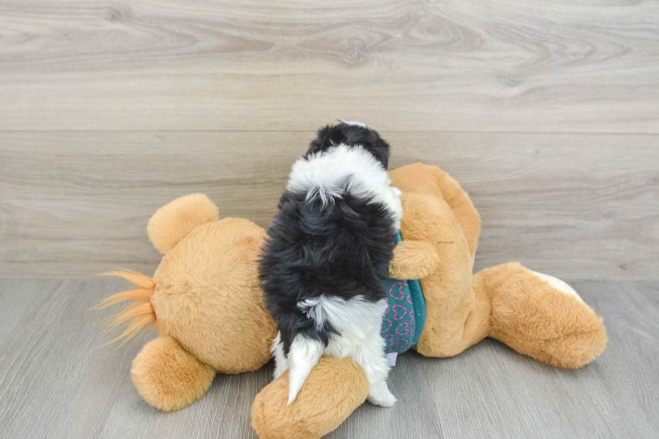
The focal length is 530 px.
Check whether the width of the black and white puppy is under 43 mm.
no
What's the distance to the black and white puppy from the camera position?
426 mm
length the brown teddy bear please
448 mm
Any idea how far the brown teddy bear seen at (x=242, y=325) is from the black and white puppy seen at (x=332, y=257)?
138 mm
